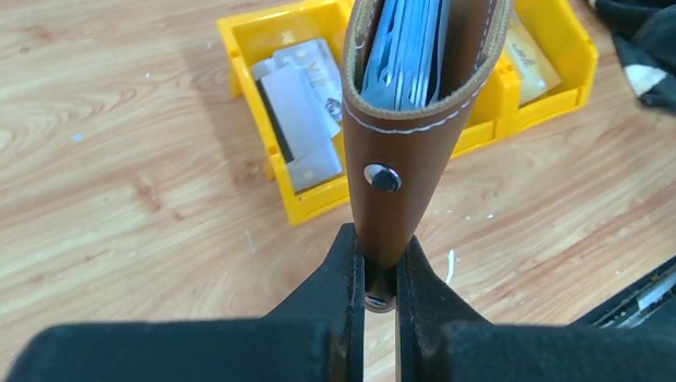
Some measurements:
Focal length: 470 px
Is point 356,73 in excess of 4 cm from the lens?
Yep
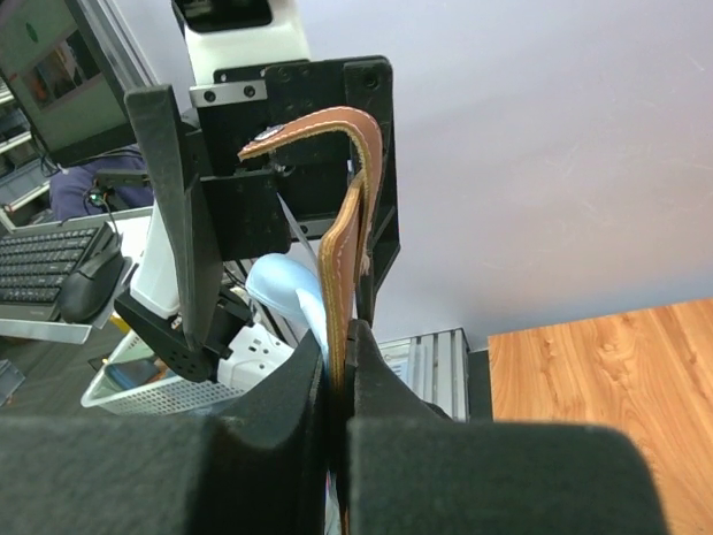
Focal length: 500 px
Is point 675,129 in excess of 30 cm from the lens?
Yep
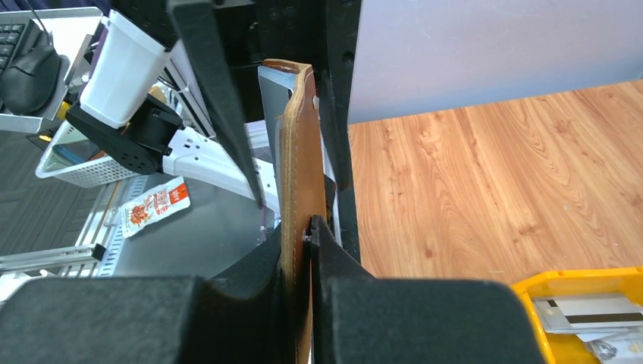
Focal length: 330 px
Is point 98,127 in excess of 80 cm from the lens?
Nope
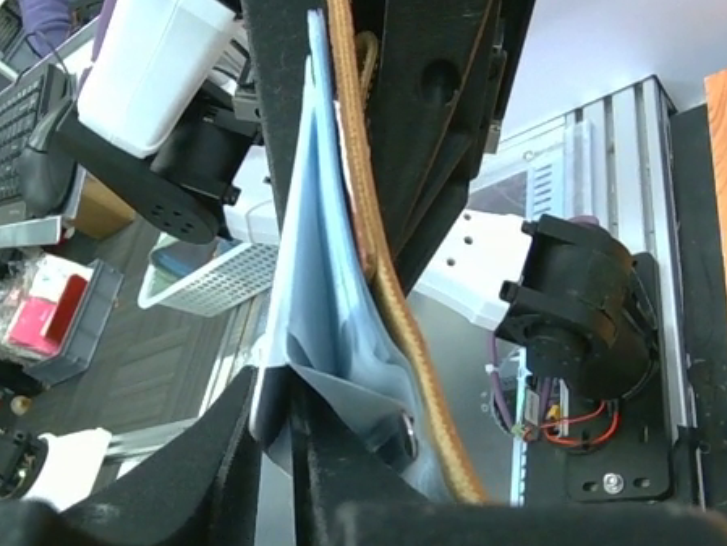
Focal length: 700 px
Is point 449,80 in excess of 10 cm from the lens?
Yep
